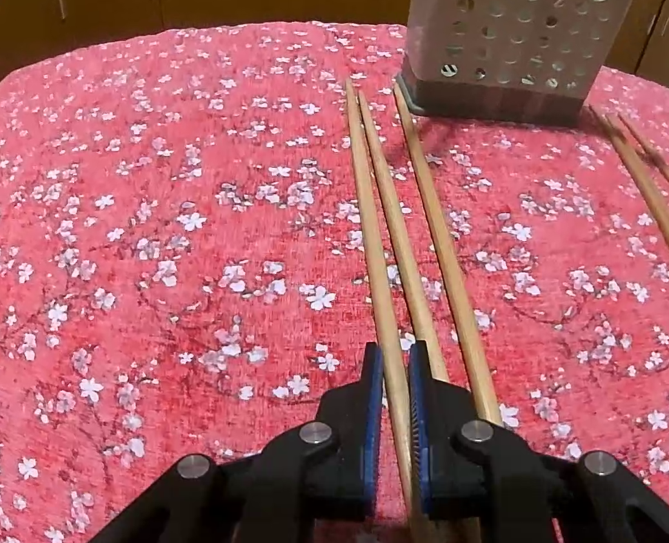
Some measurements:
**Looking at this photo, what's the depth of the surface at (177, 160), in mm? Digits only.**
193

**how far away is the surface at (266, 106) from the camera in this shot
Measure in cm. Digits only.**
22.6

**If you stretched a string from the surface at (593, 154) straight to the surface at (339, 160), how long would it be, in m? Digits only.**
0.165

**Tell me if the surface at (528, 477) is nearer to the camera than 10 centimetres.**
Yes.

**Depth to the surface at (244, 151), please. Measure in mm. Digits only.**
197

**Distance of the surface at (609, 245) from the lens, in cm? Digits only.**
16.1

